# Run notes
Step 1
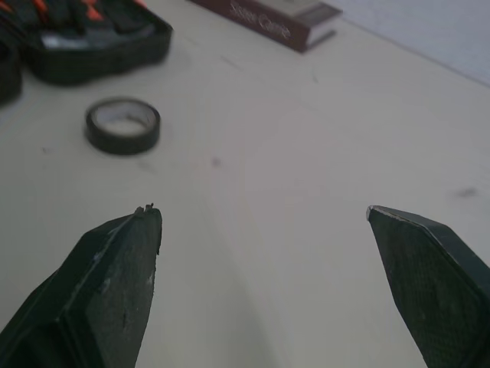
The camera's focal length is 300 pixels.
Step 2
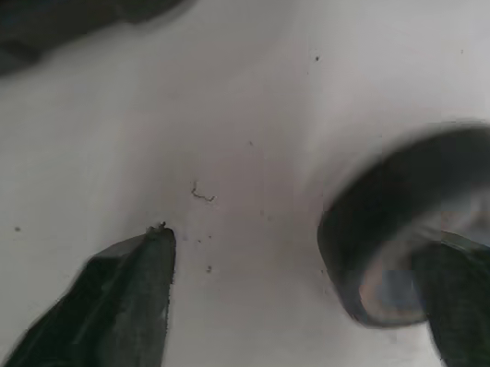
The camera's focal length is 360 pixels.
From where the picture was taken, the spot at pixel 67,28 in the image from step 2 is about 0.094 m away.
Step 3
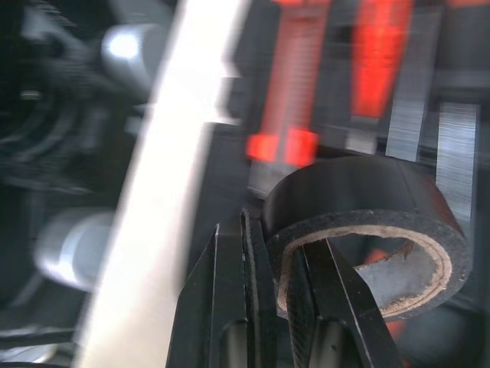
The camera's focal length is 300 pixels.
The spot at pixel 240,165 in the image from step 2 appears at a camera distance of 0.114 m.
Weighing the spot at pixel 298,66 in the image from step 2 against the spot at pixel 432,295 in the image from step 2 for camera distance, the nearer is the spot at pixel 432,295 in the image from step 2.
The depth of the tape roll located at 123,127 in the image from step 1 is 0.234 m.
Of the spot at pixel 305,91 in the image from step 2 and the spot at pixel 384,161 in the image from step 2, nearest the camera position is the spot at pixel 384,161 in the image from step 2.
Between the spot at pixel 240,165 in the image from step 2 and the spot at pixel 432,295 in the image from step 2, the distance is 0.065 m.
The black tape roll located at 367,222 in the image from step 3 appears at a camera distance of 0.066 m.
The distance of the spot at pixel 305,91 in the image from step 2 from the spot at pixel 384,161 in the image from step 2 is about 0.036 m.
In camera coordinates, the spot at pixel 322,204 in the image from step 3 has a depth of 0.068 m.
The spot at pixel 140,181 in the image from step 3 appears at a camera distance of 0.196 m.
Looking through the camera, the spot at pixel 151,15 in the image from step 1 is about 0.334 m away.
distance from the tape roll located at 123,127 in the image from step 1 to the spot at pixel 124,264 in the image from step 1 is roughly 0.189 m
